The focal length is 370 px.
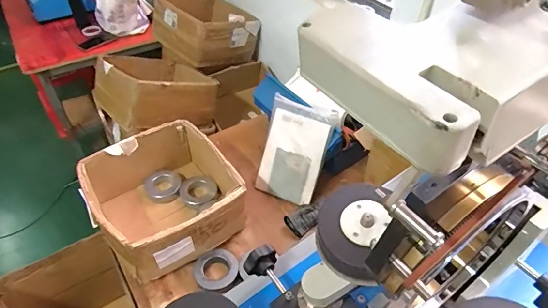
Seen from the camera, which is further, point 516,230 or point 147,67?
point 147,67

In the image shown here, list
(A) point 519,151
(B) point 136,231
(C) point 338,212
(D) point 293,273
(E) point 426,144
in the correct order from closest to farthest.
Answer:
(E) point 426,144
(A) point 519,151
(C) point 338,212
(D) point 293,273
(B) point 136,231

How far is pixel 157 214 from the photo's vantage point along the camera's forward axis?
1040mm

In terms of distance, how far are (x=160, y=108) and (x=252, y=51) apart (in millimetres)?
563

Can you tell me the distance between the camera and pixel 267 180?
1101mm

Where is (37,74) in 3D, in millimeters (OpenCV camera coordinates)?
(-997, -336, 1570)

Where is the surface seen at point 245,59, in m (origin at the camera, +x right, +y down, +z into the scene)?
(-0.123, -0.402, 1.590)

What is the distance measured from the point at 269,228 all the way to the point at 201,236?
226 millimetres

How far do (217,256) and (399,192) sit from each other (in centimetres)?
74.4

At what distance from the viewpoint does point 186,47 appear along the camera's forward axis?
1474 mm

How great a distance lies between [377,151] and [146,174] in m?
0.67

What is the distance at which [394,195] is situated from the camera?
260 mm

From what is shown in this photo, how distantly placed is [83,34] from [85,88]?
1.113 ft

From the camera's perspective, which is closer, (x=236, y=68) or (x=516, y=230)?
(x=516, y=230)

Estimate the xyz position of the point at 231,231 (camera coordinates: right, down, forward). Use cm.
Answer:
(-10.9, 20.1, 96.3)

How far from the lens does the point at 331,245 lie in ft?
1.67

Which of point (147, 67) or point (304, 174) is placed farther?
point (147, 67)

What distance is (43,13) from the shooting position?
6.011 ft

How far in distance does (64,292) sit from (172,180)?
16.80 inches

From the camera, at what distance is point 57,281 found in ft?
3.27

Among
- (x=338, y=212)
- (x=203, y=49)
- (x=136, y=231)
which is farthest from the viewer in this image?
(x=203, y=49)

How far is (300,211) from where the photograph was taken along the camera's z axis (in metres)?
1.02

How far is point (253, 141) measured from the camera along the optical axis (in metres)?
1.35
